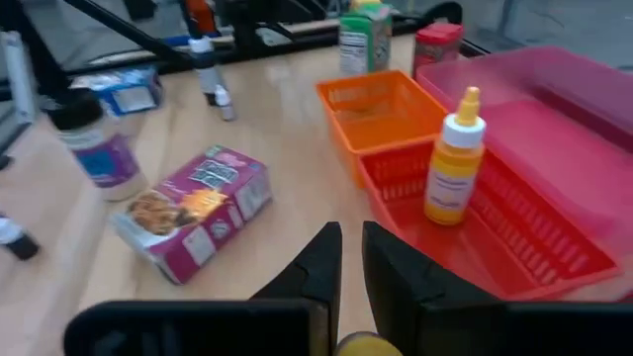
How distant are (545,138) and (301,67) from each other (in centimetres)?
39.5

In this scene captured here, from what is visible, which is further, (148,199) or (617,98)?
(617,98)

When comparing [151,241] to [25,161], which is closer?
[151,241]

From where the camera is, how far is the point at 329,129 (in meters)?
0.387

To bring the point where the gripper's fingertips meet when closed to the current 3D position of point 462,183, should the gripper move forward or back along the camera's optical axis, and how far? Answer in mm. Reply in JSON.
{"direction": "forward", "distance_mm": 132}

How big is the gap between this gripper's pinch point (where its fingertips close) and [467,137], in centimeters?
15.2

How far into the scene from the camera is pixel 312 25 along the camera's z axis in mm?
737

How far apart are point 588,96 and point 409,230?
27.6 cm

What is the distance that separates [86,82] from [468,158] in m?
0.560

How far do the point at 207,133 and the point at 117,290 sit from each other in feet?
0.772

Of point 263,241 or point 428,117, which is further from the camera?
point 428,117

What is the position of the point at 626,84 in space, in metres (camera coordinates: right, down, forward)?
(0.310, -0.096, 0.318)

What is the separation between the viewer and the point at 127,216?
10.30 inches

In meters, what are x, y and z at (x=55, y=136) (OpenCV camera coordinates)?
(-0.385, -0.063, 0.464)

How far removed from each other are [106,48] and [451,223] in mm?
3717

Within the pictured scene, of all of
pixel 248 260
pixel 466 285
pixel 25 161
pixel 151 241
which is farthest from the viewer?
pixel 25 161

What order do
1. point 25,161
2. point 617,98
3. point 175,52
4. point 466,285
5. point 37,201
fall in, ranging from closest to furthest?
point 466,285, point 617,98, point 37,201, point 25,161, point 175,52

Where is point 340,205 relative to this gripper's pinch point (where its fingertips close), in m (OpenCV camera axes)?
(0.012, 0.006, 0.199)

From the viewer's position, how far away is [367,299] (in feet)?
0.766

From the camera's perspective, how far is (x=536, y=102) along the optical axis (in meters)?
0.417

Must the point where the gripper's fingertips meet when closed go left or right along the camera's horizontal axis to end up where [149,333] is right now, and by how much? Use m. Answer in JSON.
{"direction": "left", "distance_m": 0.029}

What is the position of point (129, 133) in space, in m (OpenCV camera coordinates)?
(-0.269, -0.065, 0.451)

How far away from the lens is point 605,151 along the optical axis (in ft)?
1.082

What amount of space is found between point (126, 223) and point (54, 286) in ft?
0.283

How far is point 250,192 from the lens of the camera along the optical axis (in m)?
0.291

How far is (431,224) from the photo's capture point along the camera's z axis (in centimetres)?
27.9

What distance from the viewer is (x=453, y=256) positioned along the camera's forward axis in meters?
0.253
